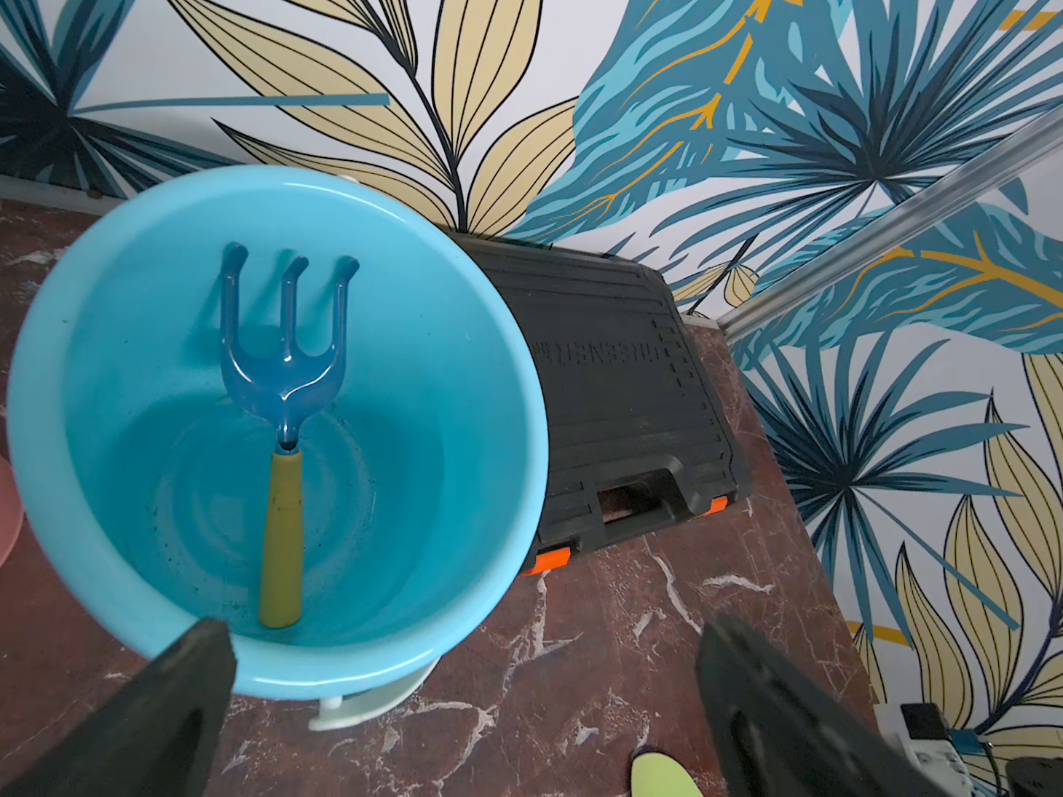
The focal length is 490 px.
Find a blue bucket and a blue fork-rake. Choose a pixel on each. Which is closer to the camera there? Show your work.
Blue bucket: at (435, 401), depth ≈ 32.1 cm
Blue fork-rake: at (285, 386), depth ≈ 27.8 cm
Comparison: 27.8 < 32.1
Answer: blue fork-rake
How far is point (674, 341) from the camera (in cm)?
55.6
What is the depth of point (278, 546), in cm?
28.8
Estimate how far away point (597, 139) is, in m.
0.455
